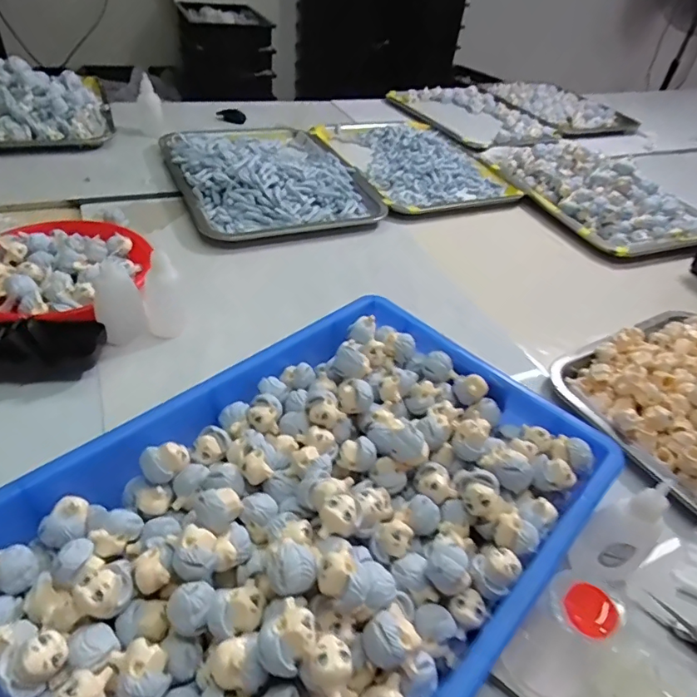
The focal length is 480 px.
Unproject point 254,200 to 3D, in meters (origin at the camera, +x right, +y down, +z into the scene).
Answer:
(-0.125, -0.196, 0.634)

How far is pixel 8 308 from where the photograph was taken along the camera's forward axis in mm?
443

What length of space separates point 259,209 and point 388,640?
0.53 m

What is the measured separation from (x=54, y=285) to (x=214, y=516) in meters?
0.33

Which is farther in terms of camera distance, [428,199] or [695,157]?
[695,157]

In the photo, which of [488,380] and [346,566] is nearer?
[346,566]

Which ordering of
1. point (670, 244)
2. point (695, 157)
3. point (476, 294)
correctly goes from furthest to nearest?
point (695, 157) → point (476, 294) → point (670, 244)

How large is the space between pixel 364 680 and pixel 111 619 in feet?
0.43

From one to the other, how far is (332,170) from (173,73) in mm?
1909

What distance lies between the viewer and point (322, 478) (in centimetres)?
29.9

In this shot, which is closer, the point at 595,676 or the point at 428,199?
the point at 595,676

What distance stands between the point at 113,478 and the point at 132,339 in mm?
175

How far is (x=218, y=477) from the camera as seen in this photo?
29.9cm

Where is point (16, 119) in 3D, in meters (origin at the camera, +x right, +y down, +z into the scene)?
(-0.502, -0.346, 0.725)

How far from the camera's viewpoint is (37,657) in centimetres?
21.1

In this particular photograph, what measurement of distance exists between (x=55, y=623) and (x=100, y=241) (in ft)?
1.32

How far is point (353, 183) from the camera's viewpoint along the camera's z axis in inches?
28.47

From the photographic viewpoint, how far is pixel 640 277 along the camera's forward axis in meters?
0.68

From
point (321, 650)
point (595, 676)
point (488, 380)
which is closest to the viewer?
point (321, 650)

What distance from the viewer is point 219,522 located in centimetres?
27.0

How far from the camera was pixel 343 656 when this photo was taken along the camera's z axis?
0.21 metres

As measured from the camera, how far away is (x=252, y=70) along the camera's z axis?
5.752ft

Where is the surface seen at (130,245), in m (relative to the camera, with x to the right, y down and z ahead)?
(-0.242, -0.114, 0.532)
